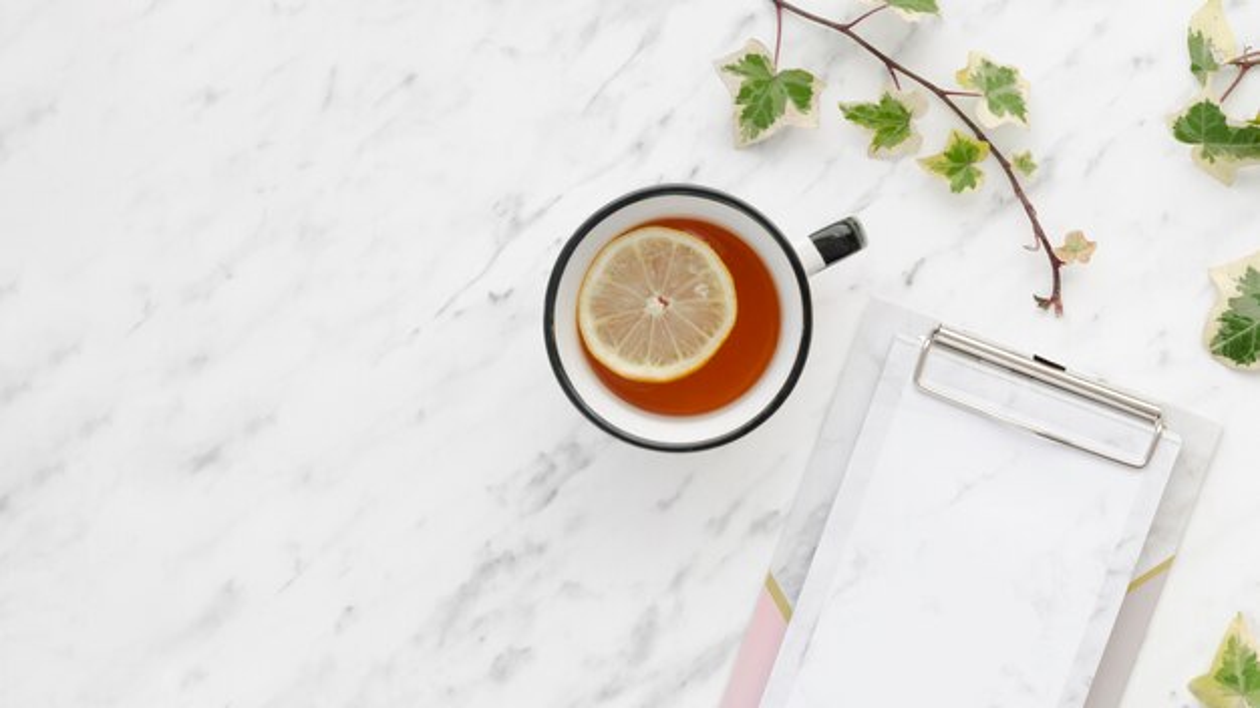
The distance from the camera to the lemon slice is 71.7 cm.
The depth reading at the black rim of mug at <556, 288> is 70.9 cm.
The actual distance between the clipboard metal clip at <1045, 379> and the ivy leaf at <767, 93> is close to 13.6 cm.
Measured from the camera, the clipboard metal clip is 74.3 cm away.
